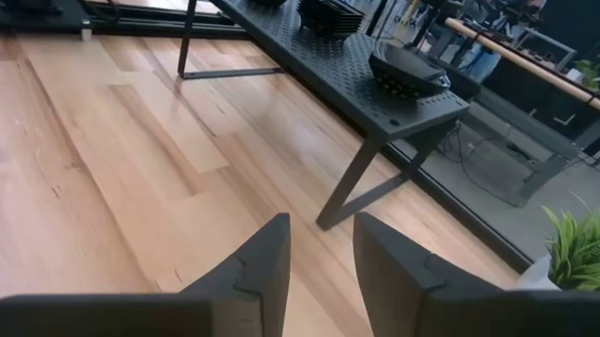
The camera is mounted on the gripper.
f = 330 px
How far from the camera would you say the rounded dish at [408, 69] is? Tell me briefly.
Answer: 34.3 cm.
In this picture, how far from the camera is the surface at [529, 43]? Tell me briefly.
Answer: Roughly 215.9 cm.
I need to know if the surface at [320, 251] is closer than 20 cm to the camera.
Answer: no
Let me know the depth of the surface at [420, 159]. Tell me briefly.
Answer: Maybe 48.0 cm.
